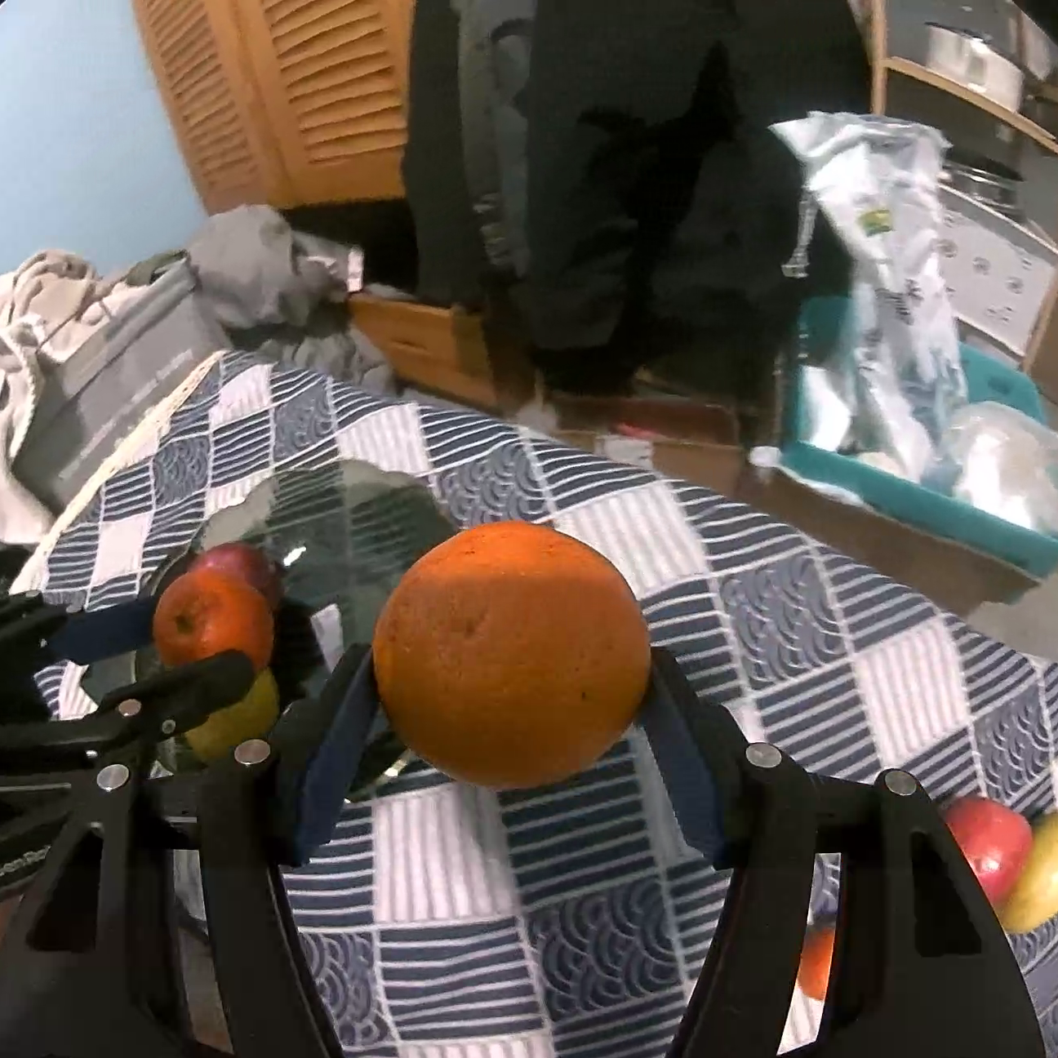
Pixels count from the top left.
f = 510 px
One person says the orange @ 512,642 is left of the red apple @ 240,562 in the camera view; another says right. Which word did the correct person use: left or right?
right
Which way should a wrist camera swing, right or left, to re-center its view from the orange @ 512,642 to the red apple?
left
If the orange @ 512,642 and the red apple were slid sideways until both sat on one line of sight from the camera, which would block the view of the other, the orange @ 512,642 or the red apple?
the orange
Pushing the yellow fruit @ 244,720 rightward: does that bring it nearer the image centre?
yes
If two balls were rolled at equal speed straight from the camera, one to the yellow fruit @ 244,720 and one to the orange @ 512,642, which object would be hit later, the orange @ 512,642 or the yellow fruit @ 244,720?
the yellow fruit
